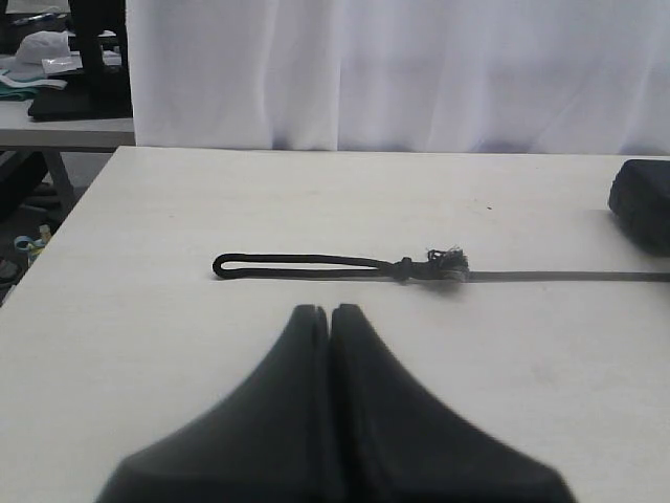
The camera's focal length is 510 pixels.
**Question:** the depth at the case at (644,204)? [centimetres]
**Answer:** around 49.3 centimetres

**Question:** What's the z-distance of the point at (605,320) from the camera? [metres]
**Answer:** around 0.418 metres

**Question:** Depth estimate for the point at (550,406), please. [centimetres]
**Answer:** around 34.2 centimetres

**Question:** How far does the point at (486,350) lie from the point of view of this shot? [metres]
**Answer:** around 0.380 metres

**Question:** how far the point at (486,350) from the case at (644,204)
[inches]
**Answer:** around 9.5 inches

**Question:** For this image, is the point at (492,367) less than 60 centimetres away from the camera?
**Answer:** yes

